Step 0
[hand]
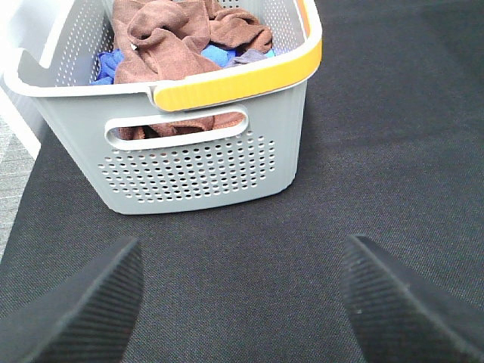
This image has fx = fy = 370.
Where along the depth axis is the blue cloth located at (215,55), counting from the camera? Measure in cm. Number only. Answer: 50.2
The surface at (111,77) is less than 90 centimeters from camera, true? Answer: yes
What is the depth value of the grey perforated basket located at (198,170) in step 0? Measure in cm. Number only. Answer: 36.3
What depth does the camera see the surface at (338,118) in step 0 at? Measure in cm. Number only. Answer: 50.4
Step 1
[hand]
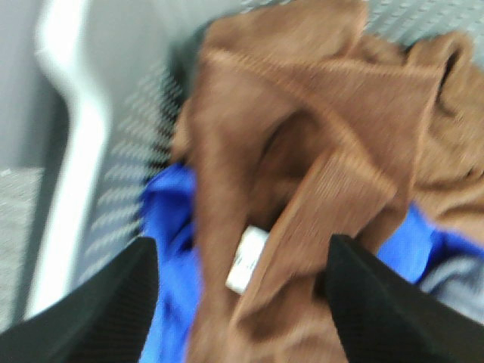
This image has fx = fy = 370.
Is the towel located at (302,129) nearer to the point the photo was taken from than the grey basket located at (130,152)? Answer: no
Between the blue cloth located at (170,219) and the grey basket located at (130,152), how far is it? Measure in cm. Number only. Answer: 5.7
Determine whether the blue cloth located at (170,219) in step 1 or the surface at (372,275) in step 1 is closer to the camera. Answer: surface at (372,275) in step 1
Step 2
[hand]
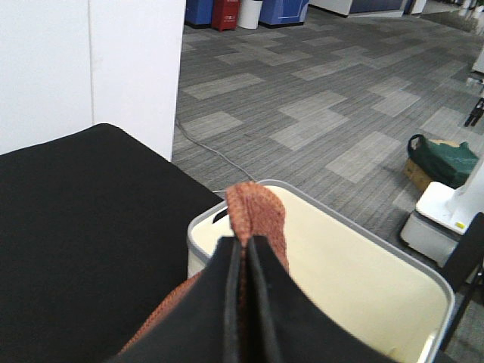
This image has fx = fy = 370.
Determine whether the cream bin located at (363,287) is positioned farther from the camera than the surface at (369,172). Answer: no
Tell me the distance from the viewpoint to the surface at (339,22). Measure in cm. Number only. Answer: 664.8
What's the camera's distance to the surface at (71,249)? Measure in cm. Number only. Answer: 75.1
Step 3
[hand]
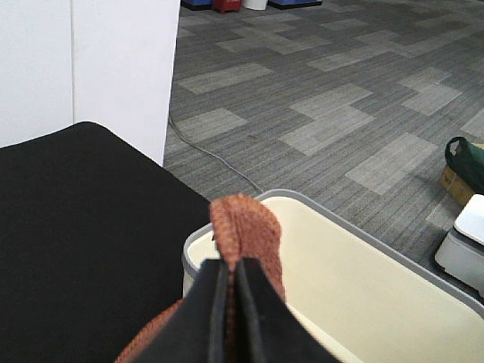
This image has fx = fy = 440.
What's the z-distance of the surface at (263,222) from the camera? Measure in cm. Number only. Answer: 14.1
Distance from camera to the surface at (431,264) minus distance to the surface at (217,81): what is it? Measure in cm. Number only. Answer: -134.4
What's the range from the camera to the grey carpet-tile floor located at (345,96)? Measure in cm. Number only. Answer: 350.1
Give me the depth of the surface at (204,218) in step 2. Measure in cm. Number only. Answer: 60.6
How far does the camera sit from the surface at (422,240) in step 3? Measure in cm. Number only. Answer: 217.3
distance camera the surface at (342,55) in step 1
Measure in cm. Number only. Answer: 20.6
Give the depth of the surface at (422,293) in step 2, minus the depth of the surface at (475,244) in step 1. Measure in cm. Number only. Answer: 35.8
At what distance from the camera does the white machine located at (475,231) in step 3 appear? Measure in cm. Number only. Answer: 188.7
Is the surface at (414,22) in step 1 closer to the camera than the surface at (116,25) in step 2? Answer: yes
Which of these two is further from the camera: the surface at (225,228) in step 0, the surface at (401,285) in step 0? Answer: surface at (225,228) in step 0
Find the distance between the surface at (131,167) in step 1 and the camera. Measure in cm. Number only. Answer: 18.1
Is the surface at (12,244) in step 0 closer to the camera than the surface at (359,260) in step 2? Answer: yes
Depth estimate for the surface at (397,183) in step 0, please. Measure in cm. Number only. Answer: 42.8
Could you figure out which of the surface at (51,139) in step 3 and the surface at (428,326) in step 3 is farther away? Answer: surface at (51,139) in step 3
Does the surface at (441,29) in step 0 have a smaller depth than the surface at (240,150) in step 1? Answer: no
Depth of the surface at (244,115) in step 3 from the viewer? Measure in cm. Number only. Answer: 295.5
